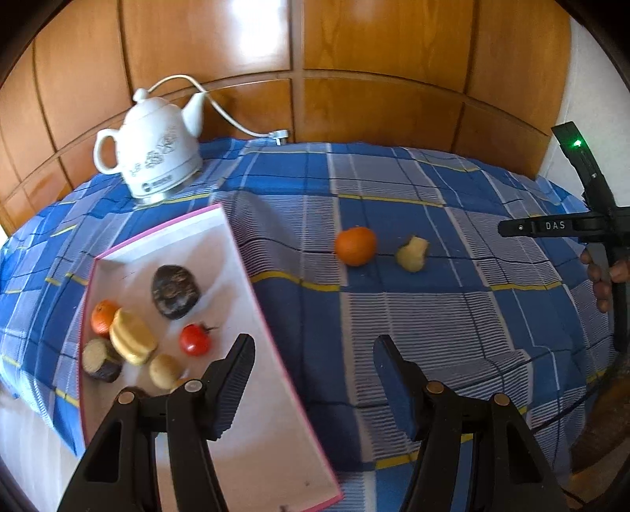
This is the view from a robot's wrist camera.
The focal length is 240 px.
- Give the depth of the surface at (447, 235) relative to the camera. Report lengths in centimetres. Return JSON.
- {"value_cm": 28.1}
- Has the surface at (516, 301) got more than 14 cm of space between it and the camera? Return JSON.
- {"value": true}
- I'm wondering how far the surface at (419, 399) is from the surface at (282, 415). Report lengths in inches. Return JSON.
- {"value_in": 4.5}
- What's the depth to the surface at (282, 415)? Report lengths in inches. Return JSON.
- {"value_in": 5.9}
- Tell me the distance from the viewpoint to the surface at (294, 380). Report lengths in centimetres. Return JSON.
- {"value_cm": 15.8}
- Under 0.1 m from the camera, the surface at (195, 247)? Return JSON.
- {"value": false}
